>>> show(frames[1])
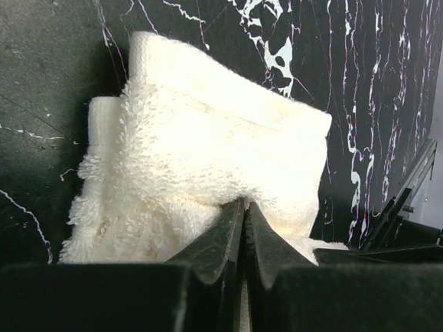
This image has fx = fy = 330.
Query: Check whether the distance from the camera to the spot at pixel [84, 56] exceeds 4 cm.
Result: Yes.
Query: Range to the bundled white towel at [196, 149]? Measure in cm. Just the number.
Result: 12.2
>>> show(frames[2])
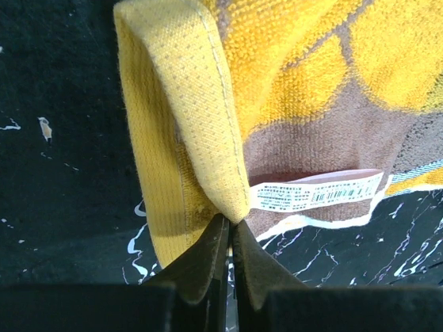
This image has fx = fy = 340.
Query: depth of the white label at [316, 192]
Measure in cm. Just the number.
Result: 15.2
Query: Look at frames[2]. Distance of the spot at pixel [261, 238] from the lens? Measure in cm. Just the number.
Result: 17.2
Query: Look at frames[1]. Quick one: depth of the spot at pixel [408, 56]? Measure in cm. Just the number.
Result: 37.5
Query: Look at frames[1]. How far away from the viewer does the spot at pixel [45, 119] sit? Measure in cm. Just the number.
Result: 9.7
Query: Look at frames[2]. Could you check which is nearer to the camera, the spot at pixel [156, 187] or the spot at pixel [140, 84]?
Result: spot at pixel [140, 84]
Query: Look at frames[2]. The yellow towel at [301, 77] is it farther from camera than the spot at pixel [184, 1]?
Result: Yes.
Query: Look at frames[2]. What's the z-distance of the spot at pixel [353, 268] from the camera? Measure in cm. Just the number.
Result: 27.1
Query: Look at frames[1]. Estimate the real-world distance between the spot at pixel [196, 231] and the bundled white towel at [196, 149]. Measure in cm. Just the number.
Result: 2.9
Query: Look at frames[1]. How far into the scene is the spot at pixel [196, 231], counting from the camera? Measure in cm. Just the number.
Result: 11.8
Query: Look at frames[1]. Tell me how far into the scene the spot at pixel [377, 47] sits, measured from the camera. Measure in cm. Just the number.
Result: 28.9
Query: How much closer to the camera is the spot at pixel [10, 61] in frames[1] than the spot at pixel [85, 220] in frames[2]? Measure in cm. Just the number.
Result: 4.1
